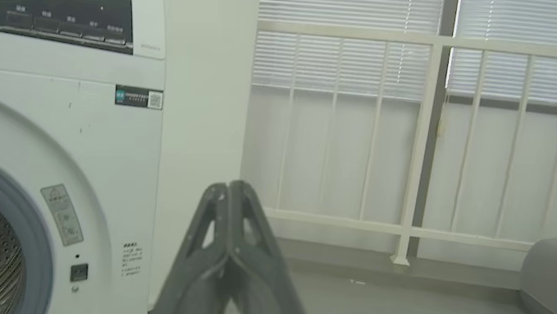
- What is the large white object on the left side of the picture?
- It is a front-loading washing machine or dryer.
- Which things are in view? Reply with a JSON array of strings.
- ["washing machine or dryer", "white railing", "window blinds", "gripper", "rounded grey object", "floor"]
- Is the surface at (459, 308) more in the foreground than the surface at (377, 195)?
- yes
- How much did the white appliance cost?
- Can't tell from the photo.
